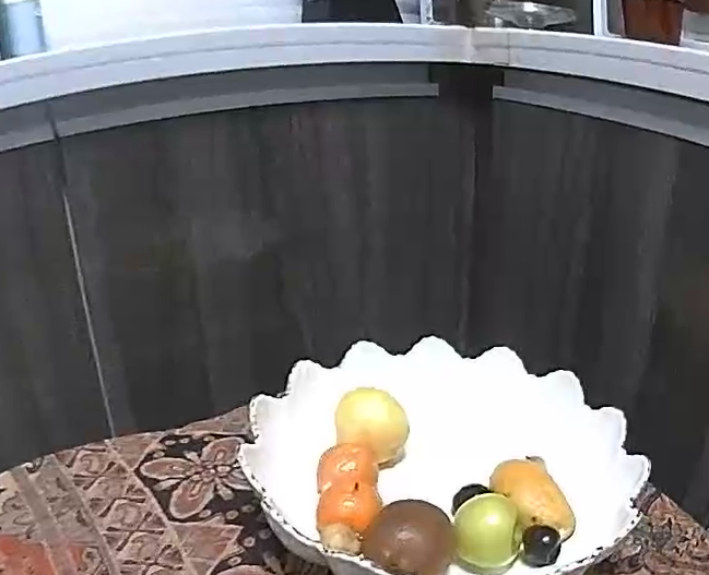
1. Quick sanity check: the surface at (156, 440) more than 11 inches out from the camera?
Yes.
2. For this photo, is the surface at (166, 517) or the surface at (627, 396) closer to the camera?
surface at (166, 517)
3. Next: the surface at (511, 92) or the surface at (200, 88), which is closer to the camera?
surface at (200, 88)
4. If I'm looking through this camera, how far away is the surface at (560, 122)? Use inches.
25.1
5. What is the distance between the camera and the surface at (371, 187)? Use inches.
28.1
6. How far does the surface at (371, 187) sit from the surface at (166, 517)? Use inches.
16.1
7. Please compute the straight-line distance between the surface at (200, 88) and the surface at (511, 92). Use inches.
12.5
